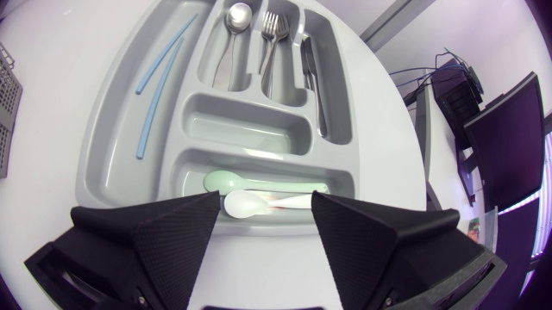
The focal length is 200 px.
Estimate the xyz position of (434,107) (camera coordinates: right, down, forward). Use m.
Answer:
(0.680, -0.156, 0.577)

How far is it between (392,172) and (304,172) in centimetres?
21.3

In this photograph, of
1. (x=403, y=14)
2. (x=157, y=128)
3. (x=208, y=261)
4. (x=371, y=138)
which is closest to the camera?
(x=208, y=261)

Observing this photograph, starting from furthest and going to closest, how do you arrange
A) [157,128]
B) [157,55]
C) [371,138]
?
[371,138] → [157,55] → [157,128]

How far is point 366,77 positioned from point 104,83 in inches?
17.83

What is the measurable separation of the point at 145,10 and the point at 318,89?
323mm

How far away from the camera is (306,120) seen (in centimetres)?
19.9

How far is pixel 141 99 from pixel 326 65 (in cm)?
26.8

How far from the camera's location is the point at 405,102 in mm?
875

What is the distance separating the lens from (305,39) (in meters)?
0.326

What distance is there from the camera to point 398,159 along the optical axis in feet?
1.057

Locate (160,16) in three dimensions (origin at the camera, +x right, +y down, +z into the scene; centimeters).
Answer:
(-14.7, -17.6, 19.6)

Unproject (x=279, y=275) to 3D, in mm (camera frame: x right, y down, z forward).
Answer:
(12, 138, 175)

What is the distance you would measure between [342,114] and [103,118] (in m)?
0.271

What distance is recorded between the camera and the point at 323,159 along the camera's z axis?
0.195m

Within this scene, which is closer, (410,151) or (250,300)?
(250,300)

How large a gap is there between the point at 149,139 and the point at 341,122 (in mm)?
225

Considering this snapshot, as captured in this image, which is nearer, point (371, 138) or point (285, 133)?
point (285, 133)

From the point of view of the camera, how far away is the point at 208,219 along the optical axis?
95mm

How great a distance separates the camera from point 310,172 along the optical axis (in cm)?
20.4

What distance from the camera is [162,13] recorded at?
0.197m

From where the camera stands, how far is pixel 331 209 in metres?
0.086

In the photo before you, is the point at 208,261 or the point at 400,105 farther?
the point at 400,105
